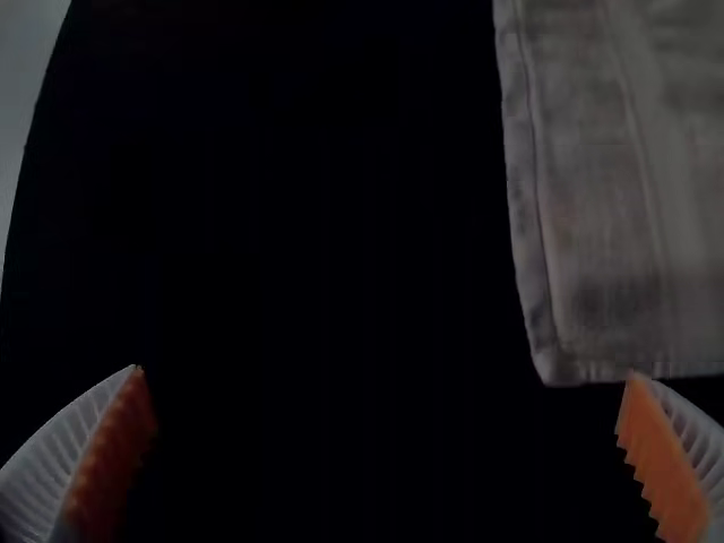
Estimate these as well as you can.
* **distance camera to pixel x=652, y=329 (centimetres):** 24.2
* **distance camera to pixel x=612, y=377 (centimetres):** 23.7
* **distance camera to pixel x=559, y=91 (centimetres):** 29.4
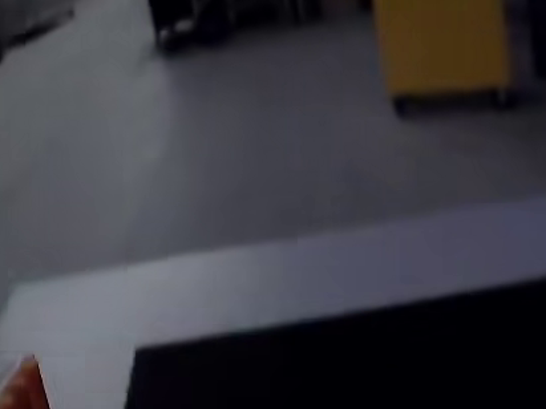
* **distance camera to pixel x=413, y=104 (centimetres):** 414.5
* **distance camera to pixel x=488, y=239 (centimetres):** 98.2
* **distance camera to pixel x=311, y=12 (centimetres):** 612.9
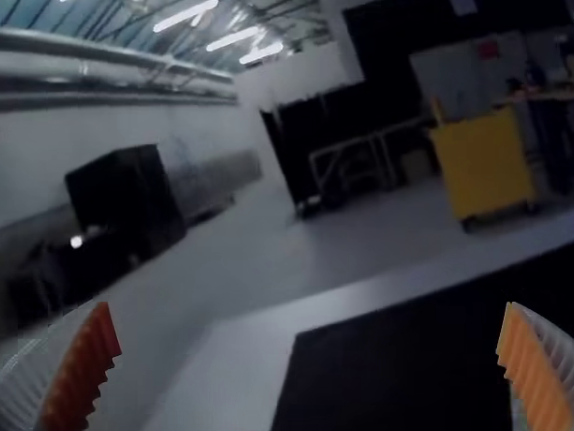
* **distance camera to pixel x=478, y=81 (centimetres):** 523.0
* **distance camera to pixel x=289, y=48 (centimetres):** 698.1
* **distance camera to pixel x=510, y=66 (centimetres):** 491.8
